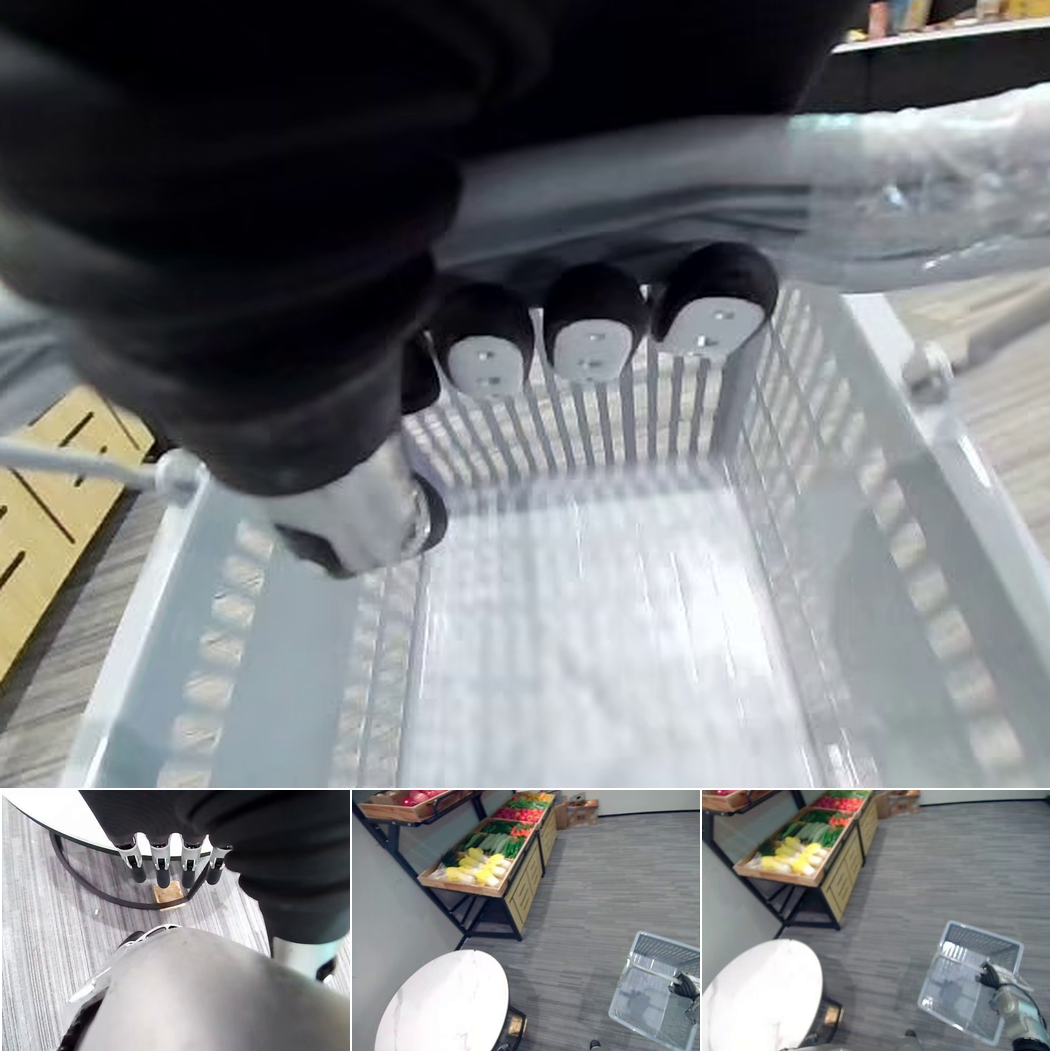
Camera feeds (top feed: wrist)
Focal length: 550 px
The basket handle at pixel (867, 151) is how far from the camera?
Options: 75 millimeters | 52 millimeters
75 millimeters
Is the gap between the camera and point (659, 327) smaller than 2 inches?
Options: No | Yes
No
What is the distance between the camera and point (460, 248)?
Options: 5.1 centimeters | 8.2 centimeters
8.2 centimeters
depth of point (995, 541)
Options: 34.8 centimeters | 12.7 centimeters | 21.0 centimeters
12.7 centimeters
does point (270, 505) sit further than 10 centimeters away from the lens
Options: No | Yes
No
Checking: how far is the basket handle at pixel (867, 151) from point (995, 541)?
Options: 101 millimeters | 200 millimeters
101 millimeters
